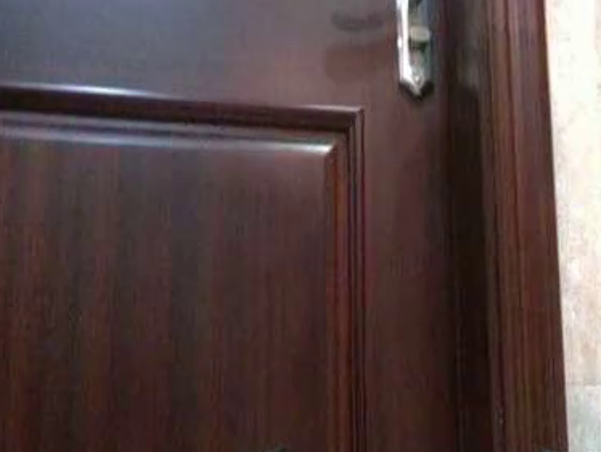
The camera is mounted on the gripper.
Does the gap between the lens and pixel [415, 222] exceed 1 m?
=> no
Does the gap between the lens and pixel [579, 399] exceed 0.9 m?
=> no
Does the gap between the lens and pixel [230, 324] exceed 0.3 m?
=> yes
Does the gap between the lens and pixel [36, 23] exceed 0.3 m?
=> yes
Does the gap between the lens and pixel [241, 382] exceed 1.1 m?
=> no
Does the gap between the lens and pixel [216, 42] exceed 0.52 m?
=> yes
